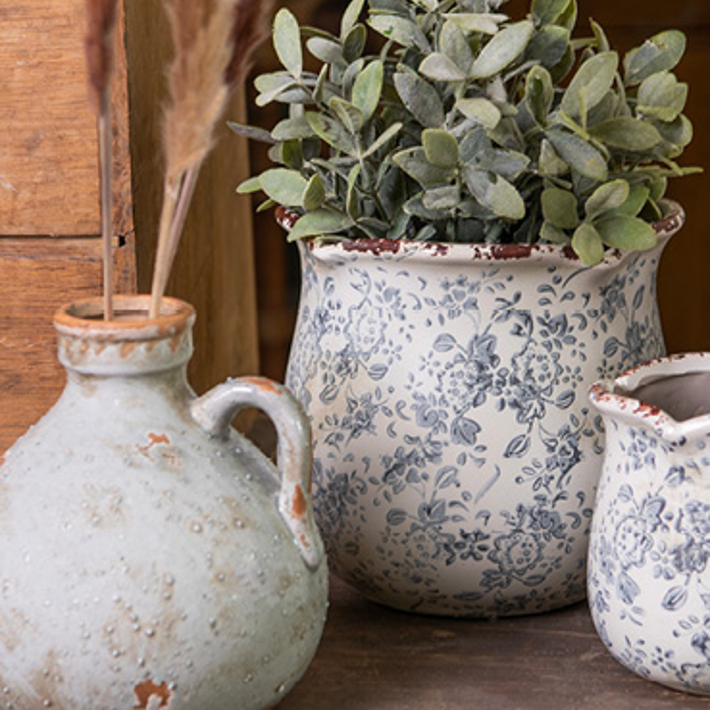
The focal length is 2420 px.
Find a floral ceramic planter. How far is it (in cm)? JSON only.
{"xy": [464, 412], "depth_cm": 105.3}
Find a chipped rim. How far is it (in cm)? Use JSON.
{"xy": [480, 247], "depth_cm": 103.3}
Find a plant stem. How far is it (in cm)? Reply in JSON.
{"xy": [106, 201], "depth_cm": 95.4}
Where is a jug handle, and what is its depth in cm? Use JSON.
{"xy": [287, 447], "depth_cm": 98.1}
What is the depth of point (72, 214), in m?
1.10
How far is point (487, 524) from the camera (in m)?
1.06
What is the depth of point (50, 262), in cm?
110.6
